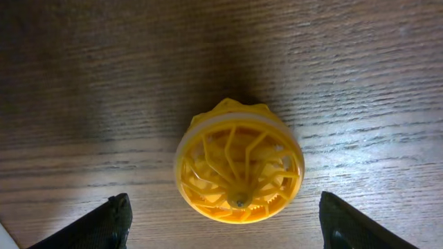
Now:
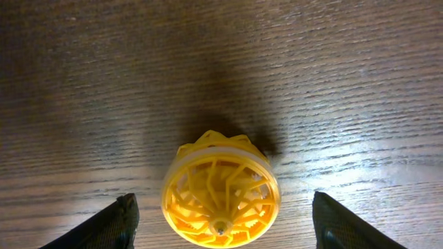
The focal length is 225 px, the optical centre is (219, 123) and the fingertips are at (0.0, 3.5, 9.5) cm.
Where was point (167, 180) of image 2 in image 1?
[181, 148]
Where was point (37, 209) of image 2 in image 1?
[48, 181]
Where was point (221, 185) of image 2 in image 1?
[240, 154]
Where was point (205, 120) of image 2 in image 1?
[222, 87]
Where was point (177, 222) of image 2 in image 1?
[191, 194]
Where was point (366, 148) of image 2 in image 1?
[398, 121]
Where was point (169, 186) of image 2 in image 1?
[184, 155]
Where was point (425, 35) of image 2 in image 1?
out of view
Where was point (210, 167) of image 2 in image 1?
[228, 134]
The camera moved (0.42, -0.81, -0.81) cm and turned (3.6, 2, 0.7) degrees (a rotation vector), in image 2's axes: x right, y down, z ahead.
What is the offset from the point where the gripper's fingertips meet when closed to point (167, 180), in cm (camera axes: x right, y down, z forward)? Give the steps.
Match in image 1: (181, 148)
Lens distortion: small
Without the rotation = (181, 148) rotated by (-3.6, -2, -0.7) degrees = (173, 163)
Parallax in y = 163 − 180 = -17 px
Pixels from centre = 163 − 123 = 40 px
Depth = (focal length × move down − pixels from centre × move ahead) / parallax = (225 × (-0.81) − 40 × (-0.81)) / (-17) = (-182.25 − (-32.4)) / (-17) = -149.85 / (-17) = 8.8 cm
Right of the camera = (x − centre x) × depth / focal length = (167 − 219) × 8.8 / 225 = -2.0 cm
Down from the camera = (y − centre y) × depth / focal length = (180 − 123) × 8.8 / 225 = 2.2 cm
Offset = (right, down, depth) − fingertips = (-2.0, 2.2, 8.8) − (0.0, 3.5, 9.5) = (-2.0, -1.3, -0.7) cm
Would the fingertips close on that exact spot? maybe
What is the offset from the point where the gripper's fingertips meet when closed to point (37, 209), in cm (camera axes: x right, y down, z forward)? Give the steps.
Match in image 1: (48, 181)
Lens distortion: small
Without the rotation = (48, 181) rotated by (-3.6, -2, -0.7) degrees = (33, 200)
Parallax in y = 200 − 209 = -9 px, too small to triangulate
Depth ≈ 13.0 cm
Right of the camera = (x − centre x) × depth / focal length = (37 − 219) × 13.0 / 225 = -10.5 cm
Down from the camera = (y − centre y) × depth / focal length = (209 − 123) × 13.0 / 225 = 5.0 cm
Offset = (right, down, depth) − fingertips = (-10.5, 5.0, 13.0) − (0.0, 3.5, 9.5) = (-10.5, 1.5, 3.5) cm
Would the fingertips close on that exact spot? no
